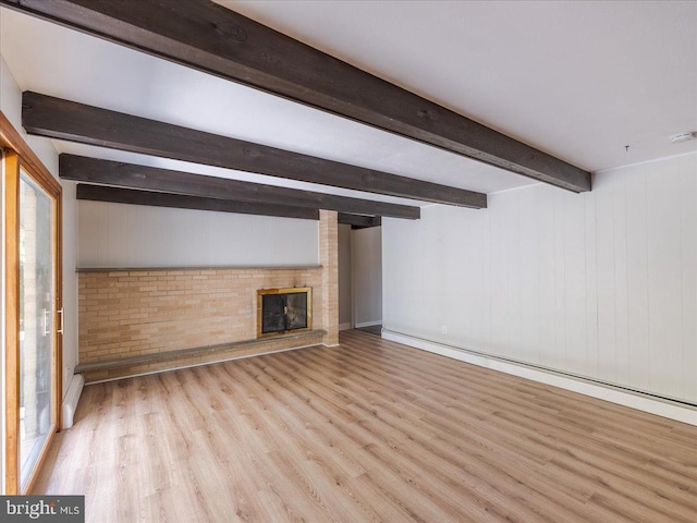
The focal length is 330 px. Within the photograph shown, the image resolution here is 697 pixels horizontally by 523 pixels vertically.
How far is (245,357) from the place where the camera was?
5488 mm

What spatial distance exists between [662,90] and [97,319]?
237 inches

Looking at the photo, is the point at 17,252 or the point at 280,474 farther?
the point at 280,474

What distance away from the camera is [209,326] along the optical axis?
5176 mm

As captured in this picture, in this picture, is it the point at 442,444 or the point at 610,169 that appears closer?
the point at 442,444

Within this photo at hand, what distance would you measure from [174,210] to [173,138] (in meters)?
2.84

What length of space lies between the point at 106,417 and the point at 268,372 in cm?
191

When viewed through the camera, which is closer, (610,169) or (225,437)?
(225,437)

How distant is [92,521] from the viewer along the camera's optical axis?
196 cm

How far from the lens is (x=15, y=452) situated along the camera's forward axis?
6.13ft

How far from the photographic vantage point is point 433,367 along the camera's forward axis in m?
4.80

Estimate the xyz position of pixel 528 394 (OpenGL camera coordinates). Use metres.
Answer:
(2.07, -1.53, -3.78)

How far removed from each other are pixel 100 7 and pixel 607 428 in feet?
14.5

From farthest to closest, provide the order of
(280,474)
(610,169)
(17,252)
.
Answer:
(610,169), (280,474), (17,252)

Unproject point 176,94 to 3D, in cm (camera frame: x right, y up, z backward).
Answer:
(-105, 102, -201)

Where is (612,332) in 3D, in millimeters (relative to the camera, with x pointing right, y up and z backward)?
(2925, -790, -3648)

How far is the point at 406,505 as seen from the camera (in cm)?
207

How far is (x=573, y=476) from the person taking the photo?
2326 mm

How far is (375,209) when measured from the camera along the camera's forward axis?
17.9 ft

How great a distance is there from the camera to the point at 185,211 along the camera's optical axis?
5.06 m

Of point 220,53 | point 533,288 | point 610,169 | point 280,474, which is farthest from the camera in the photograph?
point 533,288

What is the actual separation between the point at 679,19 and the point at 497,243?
11.8 feet

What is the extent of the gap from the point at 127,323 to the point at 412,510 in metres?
4.33
